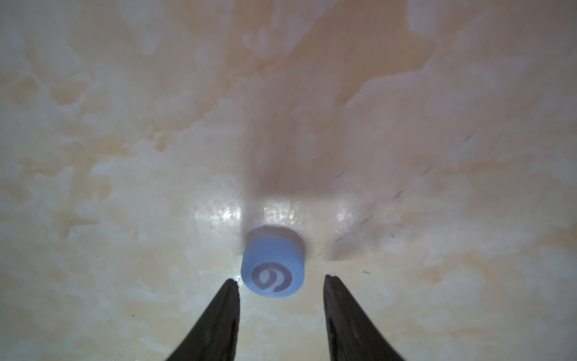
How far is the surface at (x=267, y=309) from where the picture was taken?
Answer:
~12.3 cm
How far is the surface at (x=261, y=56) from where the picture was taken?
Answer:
~6.6 cm
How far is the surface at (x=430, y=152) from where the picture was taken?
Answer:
~7.7 cm
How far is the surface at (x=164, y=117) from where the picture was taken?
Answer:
~7.6 cm
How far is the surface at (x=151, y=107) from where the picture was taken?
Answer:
~7.5 cm
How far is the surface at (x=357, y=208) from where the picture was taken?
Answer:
~8.9 cm
